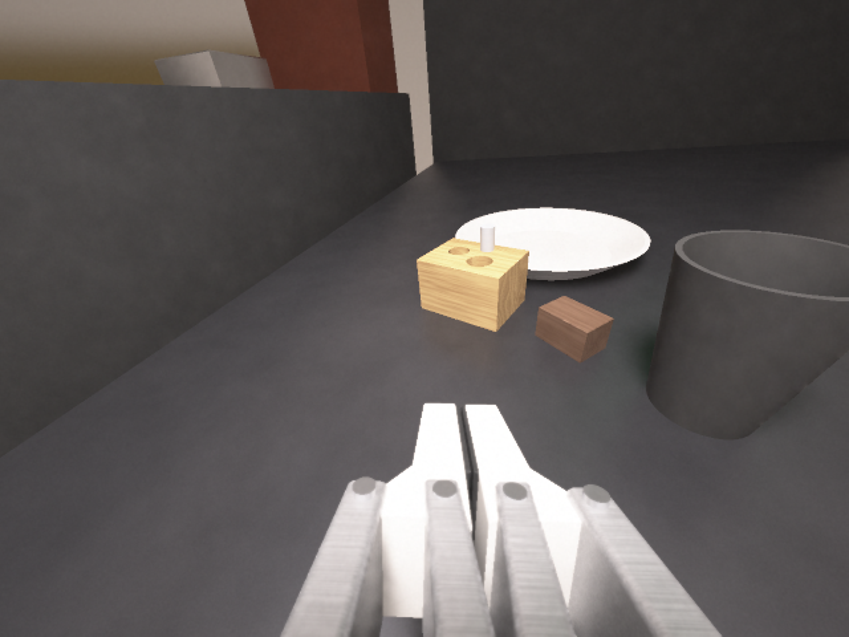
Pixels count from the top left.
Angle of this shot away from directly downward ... 57°
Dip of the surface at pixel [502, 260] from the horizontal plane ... 0°
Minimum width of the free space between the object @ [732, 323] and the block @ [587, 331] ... 3.2 centimetres
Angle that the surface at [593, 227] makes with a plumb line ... 51°
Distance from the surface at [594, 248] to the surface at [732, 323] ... 27.9 centimetres
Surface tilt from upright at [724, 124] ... 0°
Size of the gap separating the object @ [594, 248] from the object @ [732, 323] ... 10.8 centimetres
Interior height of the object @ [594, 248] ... 2.3 centimetres
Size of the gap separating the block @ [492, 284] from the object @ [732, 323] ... 10.3 centimetres
